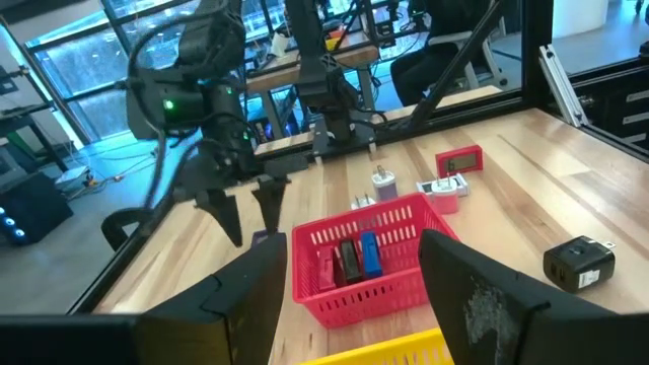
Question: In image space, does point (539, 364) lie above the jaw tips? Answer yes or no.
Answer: no

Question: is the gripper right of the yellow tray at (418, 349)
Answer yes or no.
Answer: no

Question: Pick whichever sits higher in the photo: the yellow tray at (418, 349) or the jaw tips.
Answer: the jaw tips

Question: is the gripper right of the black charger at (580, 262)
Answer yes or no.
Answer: no

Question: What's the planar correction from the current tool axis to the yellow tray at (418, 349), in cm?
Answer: 5.3 cm to the right, 12.7 cm down

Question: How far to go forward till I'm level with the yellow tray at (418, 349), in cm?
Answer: 7.6 cm

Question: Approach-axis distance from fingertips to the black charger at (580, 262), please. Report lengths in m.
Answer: 0.134 m

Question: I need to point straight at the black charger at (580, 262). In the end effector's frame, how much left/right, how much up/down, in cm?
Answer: 19.8 cm to the right, 9.5 cm down

